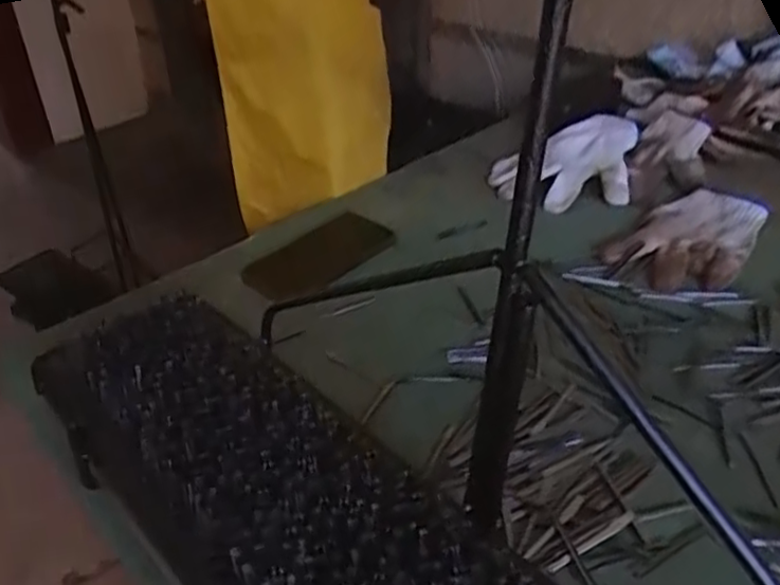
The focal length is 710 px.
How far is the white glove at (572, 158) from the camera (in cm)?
82.7
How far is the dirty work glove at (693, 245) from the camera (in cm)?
71.2
